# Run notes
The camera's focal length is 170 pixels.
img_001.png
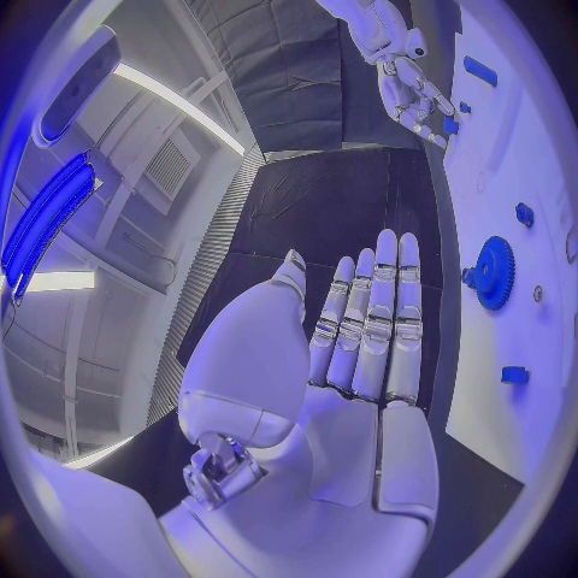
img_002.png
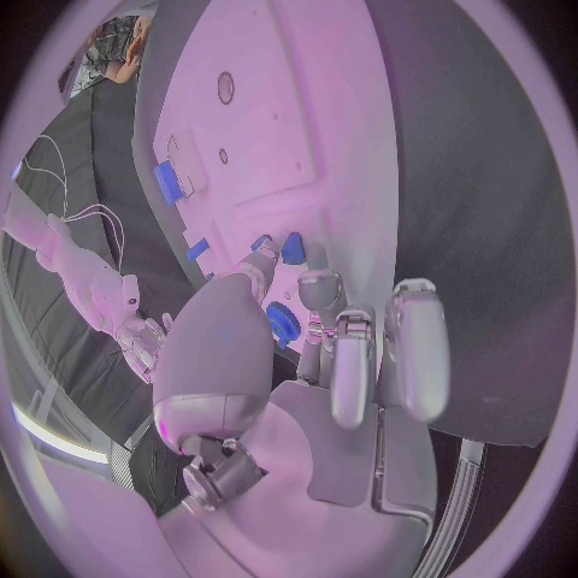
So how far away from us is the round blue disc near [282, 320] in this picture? About 0.22 metres.
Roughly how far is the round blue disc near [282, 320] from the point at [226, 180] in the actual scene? About 0.15 metres.
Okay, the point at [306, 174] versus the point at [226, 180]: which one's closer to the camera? The point at [306, 174].
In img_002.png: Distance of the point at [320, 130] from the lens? About 0.08 metres.
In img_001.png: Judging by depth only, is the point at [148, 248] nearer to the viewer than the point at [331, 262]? No.
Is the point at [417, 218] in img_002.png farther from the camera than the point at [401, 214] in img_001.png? No.
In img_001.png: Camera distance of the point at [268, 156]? About 1.40 metres.
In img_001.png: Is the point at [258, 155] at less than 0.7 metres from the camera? No.
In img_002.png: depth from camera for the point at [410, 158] About 0.07 metres.
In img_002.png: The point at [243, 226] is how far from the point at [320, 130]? About 0.12 metres.
